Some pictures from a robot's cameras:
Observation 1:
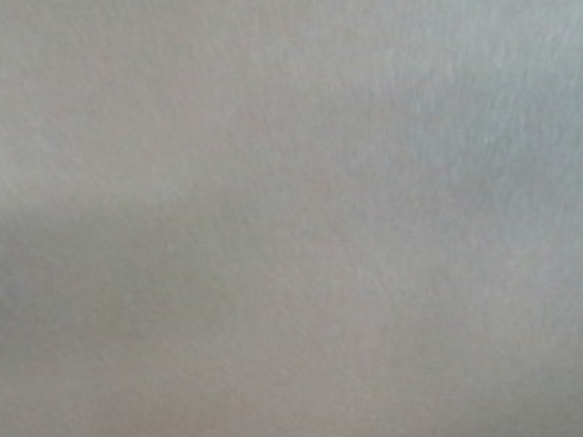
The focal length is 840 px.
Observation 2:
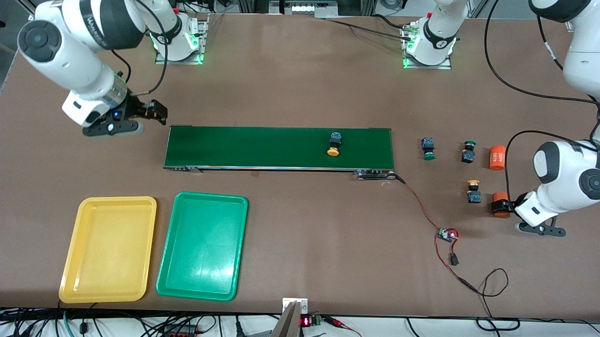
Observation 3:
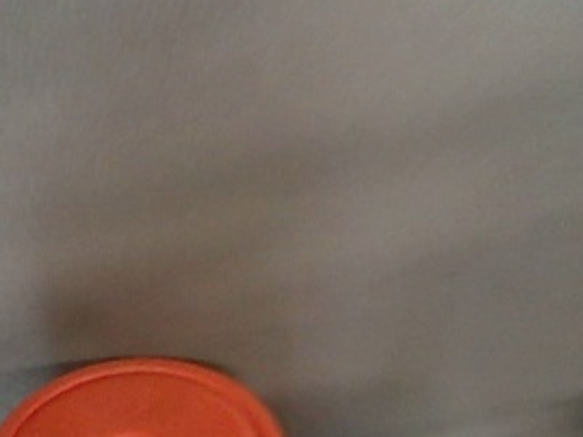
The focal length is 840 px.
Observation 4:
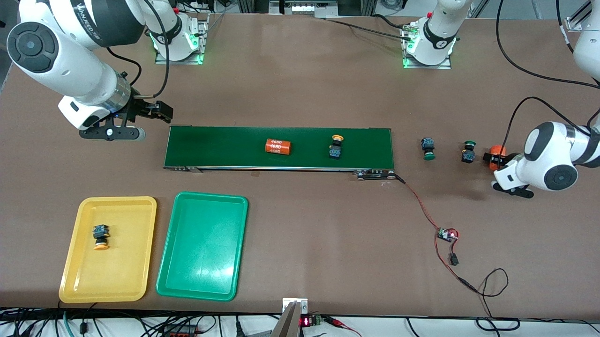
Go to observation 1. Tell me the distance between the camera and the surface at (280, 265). Looking through the camera, the surface at (280, 265) is about 0.163 m away.
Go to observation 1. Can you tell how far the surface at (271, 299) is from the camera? The surface at (271, 299) lies at roughly 0.163 m from the camera.
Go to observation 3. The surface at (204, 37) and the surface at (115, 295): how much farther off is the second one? Measured from the camera, the surface at (115, 295) sits behind the surface at (204, 37) by 0.021 m.
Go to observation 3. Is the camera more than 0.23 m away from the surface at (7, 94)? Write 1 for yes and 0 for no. 0
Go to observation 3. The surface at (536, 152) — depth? The estimated depth of the surface at (536, 152) from the camera is 0.121 m.
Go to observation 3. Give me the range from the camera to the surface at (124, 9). The surface at (124, 9) appears at a camera distance of 0.104 m.
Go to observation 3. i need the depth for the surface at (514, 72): The distance from the camera to the surface at (514, 72) is 0.114 m.
